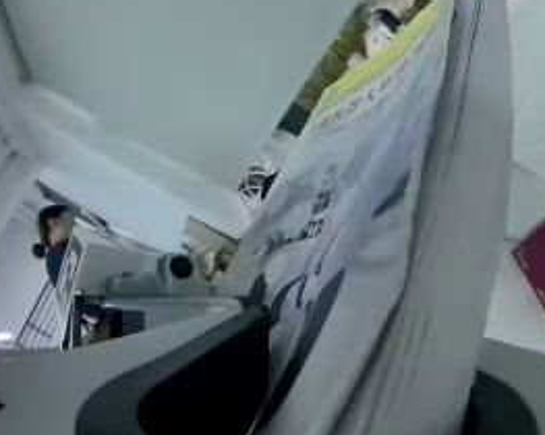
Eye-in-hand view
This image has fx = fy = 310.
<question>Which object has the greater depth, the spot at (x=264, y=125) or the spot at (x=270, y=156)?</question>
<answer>The spot at (x=270, y=156)</answer>
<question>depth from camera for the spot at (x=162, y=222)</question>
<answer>2.84 metres</answer>
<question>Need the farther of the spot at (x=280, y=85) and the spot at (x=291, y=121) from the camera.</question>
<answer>The spot at (x=291, y=121)</answer>
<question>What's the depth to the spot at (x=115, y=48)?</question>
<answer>1.30 metres</answer>
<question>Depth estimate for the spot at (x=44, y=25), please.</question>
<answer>1.33 metres</answer>
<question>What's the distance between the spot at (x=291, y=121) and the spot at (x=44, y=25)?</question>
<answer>1.45 metres</answer>
